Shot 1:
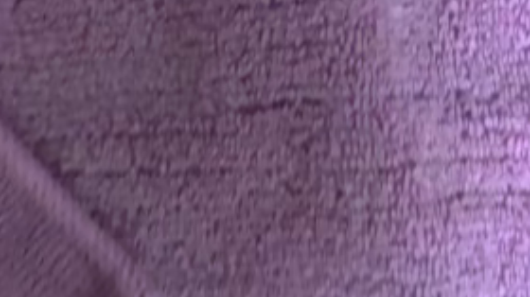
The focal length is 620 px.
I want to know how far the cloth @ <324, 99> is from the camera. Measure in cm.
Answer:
Approx. 12.4 cm.
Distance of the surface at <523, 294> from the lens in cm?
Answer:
Approx. 13.1 cm.
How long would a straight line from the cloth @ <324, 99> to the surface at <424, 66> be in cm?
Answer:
Approx. 2.0 cm.
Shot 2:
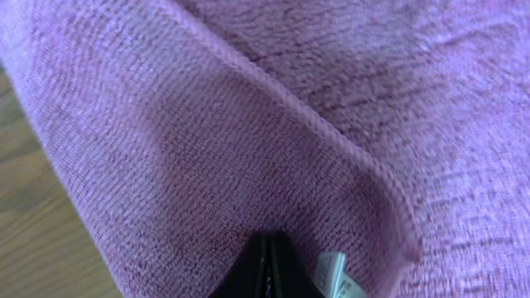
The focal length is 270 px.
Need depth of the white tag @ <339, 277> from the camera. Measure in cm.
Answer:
Approx. 9.2 cm.
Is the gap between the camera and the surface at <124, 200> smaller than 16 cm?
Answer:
Yep.
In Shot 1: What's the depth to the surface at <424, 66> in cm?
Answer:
Approx. 12.6 cm.
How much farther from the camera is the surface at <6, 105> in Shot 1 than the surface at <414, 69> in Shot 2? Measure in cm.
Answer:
2.8 cm.
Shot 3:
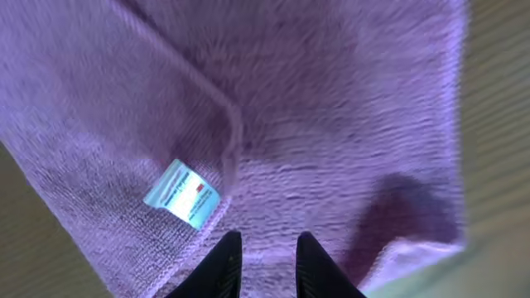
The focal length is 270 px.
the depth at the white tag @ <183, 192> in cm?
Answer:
Approx. 12.7 cm.
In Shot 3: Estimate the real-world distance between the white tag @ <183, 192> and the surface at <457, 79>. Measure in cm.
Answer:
Approx. 13.2 cm.
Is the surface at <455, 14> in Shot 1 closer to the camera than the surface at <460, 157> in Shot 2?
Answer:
Nope.
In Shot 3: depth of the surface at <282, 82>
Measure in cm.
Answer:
Approx. 11.7 cm.
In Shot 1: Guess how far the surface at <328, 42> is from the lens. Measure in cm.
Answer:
Approx. 12.3 cm.
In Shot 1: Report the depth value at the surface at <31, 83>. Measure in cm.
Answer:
Approx. 11.6 cm.
